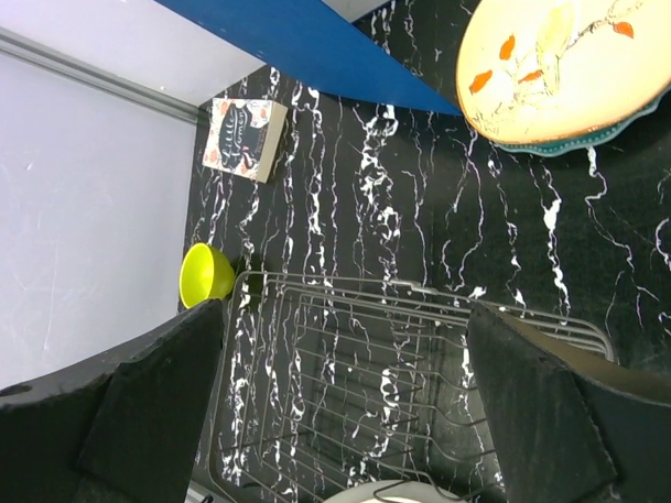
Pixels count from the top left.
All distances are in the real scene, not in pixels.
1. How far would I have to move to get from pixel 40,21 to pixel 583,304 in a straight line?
84.4 centimetres
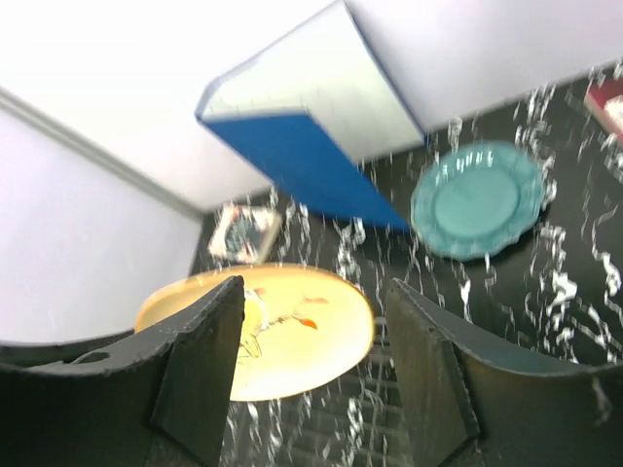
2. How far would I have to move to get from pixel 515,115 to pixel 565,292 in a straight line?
32.5 centimetres
